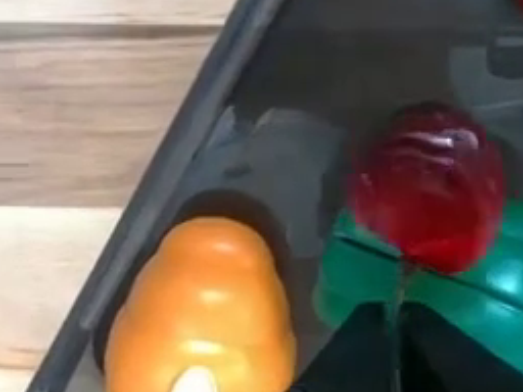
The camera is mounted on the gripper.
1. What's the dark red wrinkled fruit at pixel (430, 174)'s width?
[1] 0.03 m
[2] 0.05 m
[1] 0.03 m
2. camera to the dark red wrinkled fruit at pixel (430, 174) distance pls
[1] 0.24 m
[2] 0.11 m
[2] 0.11 m
